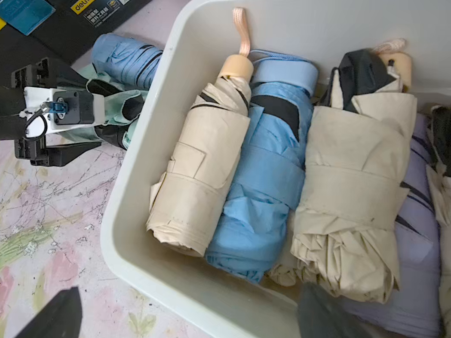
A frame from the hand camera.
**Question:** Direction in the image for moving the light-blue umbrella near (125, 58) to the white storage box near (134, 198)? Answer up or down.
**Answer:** Down

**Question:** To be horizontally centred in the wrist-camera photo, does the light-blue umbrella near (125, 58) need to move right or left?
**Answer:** Right

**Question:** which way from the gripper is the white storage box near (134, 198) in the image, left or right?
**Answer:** Left

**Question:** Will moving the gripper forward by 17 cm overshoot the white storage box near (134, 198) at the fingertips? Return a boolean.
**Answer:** True

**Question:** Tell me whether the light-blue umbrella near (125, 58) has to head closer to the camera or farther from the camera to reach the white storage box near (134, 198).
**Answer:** Closer

